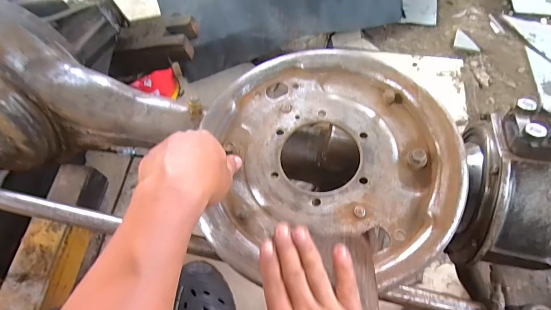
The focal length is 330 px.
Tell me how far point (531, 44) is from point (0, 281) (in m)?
1.292

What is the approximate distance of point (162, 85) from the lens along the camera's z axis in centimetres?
76.6

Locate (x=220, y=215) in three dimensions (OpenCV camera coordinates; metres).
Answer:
(-0.059, 0.066, 0.352)

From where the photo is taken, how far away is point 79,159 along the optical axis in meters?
0.760

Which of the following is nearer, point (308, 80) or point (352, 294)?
point (352, 294)

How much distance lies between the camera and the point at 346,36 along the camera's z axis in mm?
916

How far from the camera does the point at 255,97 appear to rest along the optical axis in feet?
1.409

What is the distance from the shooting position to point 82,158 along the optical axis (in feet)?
2.515

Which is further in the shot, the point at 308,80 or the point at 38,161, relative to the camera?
the point at 38,161

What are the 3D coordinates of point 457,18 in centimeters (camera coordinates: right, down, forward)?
(52.7, -39.4, 94.6)

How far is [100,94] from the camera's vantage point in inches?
17.22

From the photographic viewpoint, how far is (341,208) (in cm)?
35.0

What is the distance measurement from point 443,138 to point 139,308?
1.076 ft

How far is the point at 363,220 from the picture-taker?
34.0 centimetres

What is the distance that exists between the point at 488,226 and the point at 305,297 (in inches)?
8.44

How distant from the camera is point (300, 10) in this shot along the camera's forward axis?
787 millimetres

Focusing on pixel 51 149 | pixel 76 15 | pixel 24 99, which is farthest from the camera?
pixel 76 15

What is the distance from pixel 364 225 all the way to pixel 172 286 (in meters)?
0.199

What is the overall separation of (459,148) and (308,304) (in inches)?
8.87

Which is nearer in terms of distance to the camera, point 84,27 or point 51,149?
point 51,149

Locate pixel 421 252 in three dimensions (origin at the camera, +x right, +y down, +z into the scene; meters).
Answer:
(0.138, 0.092, 0.309)

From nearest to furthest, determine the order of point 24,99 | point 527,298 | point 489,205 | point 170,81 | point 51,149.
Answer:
point 489,205
point 24,99
point 51,149
point 527,298
point 170,81

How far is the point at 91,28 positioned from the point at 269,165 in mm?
429
